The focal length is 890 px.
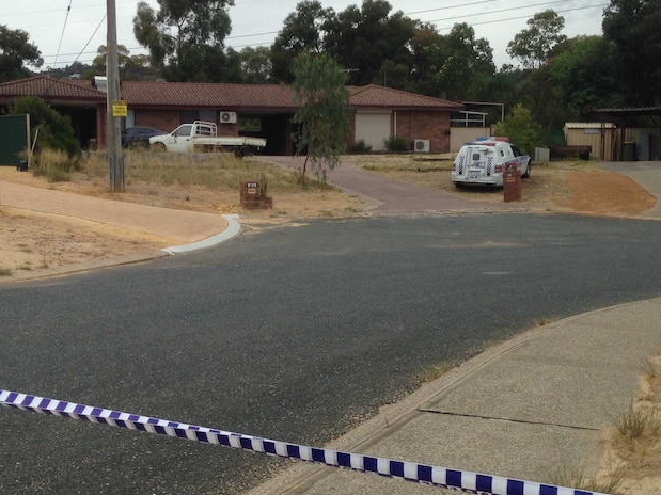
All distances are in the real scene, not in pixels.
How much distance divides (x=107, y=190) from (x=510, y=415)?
20119mm

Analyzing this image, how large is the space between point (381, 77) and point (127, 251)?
6152cm

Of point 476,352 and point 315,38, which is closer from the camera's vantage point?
point 476,352

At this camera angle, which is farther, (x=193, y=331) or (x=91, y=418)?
(x=193, y=331)

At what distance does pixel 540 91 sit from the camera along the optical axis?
227ft

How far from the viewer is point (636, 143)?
156 ft

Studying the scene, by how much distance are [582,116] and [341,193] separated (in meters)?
37.6

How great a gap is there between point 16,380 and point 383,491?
3.15m

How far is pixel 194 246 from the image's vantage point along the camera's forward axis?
1649 cm

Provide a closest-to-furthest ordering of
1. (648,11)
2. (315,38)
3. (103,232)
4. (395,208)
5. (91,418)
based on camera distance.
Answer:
(91,418), (103,232), (395,208), (648,11), (315,38)

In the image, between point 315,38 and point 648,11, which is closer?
point 648,11

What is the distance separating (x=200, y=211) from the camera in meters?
23.3

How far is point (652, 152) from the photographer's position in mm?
47236

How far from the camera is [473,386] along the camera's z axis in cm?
684

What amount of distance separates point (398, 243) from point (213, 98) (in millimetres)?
33562

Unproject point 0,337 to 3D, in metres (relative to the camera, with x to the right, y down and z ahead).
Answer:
(-2.98, 0.81, 7.98)

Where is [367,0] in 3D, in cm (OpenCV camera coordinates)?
(315, -2092, 7579)

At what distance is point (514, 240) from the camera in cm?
1822

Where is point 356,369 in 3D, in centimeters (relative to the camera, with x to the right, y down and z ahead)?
(21, 101, 737)

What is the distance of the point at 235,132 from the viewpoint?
49.4 m

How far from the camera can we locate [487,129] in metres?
53.7

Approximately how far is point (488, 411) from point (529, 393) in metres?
0.58

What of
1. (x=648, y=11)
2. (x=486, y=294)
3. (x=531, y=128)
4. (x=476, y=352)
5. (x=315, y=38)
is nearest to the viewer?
(x=476, y=352)
